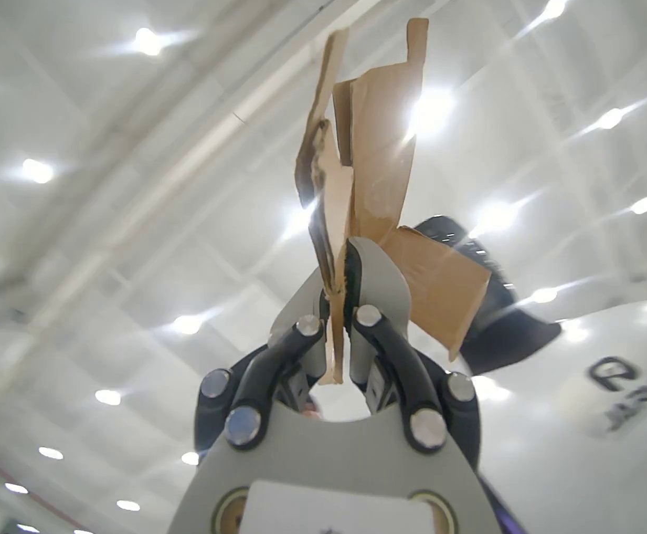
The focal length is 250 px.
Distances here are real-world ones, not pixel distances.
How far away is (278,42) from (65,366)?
4664 millimetres

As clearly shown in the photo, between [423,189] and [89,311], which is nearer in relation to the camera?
[423,189]

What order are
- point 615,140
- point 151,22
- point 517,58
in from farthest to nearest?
1. point 615,140
2. point 517,58
3. point 151,22

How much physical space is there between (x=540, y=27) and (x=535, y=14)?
0.145 metres

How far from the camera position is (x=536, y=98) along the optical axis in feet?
8.261

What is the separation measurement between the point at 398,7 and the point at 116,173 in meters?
3.236

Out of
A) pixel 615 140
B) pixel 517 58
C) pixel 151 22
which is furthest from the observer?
pixel 615 140

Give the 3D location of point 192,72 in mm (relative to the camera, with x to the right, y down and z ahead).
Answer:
(-1294, -1928, 2370)

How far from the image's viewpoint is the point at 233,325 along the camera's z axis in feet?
11.159

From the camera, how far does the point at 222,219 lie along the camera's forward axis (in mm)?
3012

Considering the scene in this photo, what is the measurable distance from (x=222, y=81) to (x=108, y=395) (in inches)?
163.48

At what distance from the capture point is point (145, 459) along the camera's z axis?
371.0cm

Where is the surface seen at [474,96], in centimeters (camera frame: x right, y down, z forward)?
(161.6, -180.2, 248.5)

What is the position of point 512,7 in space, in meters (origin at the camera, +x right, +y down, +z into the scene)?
(1.941, -2.651, 2.194)

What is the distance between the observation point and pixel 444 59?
7.709ft

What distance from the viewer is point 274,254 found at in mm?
3193

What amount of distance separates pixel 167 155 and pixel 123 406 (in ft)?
11.034

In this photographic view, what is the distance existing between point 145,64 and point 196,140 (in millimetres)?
797

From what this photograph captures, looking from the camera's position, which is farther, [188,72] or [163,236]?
[163,236]

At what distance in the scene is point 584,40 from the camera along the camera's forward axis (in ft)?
7.529

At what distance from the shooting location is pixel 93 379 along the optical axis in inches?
130.28

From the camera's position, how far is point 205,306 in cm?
327.9

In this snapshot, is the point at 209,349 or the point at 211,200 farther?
the point at 209,349
